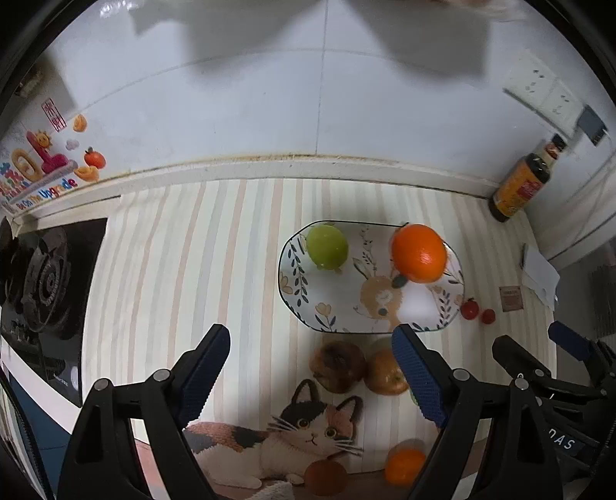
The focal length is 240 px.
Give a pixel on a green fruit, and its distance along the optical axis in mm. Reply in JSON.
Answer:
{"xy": [327, 246], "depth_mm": 287}

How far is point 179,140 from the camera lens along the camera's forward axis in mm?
304

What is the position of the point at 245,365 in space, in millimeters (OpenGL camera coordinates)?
(-83, -137, -280)

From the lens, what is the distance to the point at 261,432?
0.806 ft

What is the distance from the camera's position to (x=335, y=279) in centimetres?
32.1

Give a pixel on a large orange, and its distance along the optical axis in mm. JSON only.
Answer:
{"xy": [419, 253], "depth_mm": 271}

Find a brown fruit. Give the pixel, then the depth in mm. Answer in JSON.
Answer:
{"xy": [338, 366], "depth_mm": 233}

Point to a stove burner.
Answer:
(46, 281)

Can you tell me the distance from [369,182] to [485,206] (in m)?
0.273

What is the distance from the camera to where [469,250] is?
355 millimetres

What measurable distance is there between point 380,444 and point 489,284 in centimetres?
32.1

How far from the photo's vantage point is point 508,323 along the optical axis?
304 mm

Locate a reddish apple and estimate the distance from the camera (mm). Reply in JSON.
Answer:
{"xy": [385, 372], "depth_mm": 230}

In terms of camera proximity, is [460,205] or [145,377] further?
[460,205]

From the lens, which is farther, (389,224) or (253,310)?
(389,224)

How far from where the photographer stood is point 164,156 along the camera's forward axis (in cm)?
33.1

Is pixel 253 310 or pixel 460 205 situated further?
pixel 460 205

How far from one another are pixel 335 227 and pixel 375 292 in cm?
10.8

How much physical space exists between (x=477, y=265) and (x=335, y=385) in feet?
1.053

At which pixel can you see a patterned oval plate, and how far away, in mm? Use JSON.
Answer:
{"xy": [339, 308], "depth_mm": 305}

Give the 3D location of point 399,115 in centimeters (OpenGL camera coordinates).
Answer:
(12.9, 20.9, -27.4)

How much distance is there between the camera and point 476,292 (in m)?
0.326

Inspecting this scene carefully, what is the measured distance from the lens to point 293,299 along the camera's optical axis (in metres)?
0.295
